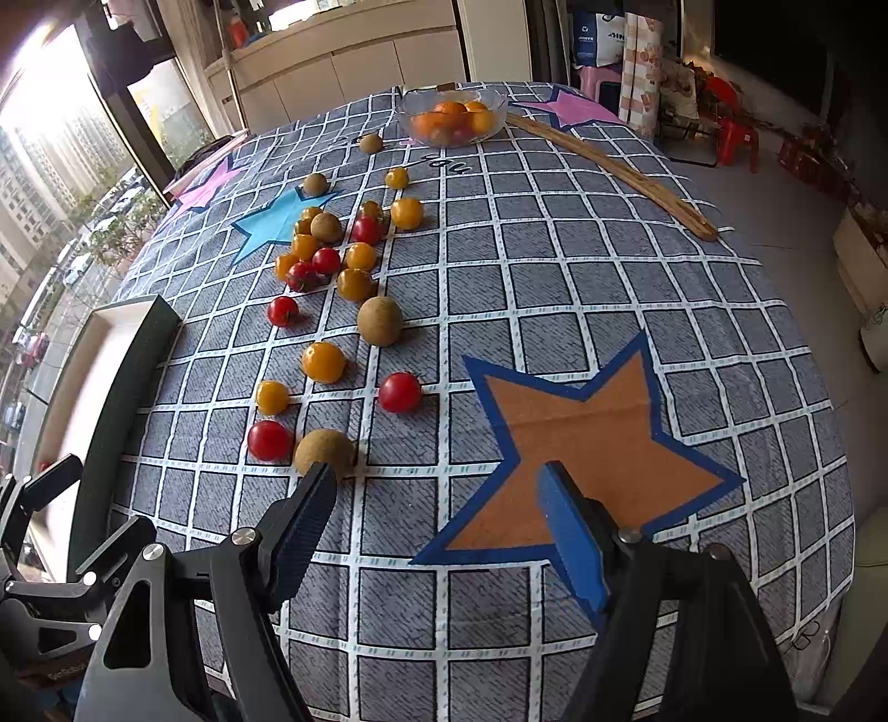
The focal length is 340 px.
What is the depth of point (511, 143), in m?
0.301
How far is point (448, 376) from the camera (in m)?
0.176
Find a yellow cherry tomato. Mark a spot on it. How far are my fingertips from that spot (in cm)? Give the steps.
Where the fingertips would meet: at (438, 473), depth: about 12.9 cm
Yellow cherry tomato: at (322, 359), depth: about 17.4 cm
Ahead = object depth - fingertip depth = 17.4 - 12.9 = 4.5 cm
Right of the fingertips: about -6.1 cm
Down from the fingertips: about -4.7 cm
Total distance = sqrt(ahead^2 + right^2 + down^2) = sqrt(4.5^2 + (-6.1)^2 + (-4.7)^2) = 8.9 cm
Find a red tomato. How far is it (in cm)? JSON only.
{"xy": [270, 442], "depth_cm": 15.9}
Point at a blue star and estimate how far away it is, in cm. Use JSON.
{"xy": [270, 224], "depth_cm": 29.4}
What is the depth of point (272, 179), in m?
0.343
